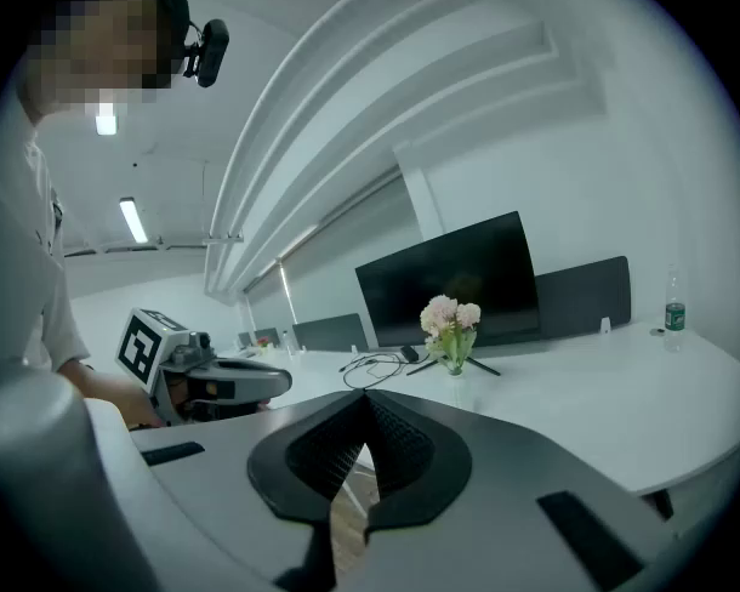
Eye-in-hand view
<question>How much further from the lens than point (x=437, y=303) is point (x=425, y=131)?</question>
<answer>around 29.3 cm</answer>
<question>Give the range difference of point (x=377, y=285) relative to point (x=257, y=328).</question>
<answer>around -208.7 cm</answer>
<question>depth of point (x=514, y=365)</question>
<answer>around 47.4 cm</answer>
